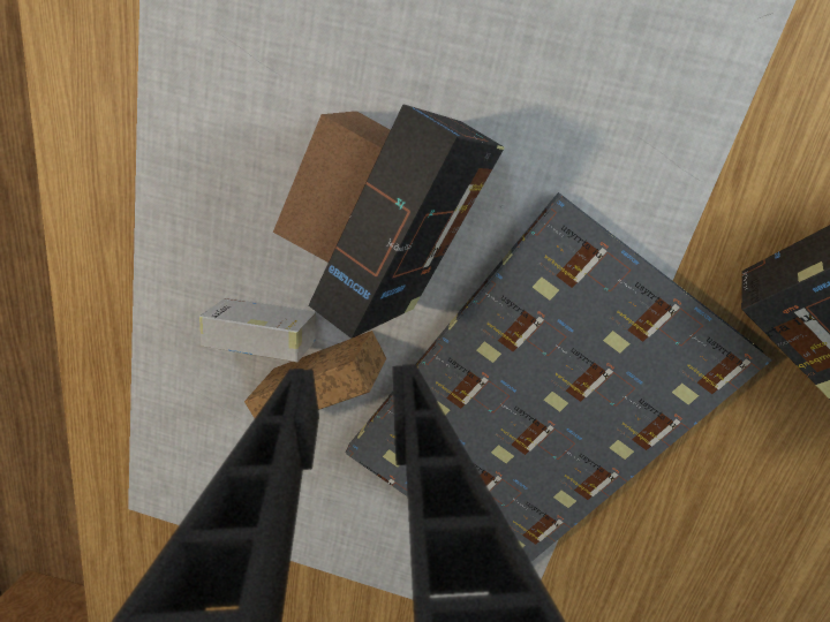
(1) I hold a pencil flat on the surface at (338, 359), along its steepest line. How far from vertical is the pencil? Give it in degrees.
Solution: about 0°
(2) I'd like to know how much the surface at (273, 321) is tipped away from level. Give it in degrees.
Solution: about 89°
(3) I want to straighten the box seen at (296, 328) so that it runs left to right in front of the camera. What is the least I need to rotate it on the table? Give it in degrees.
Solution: about 5°
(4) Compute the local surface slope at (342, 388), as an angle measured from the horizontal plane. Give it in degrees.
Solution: about 0°
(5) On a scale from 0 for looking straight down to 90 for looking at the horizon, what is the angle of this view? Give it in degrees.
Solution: about 23°
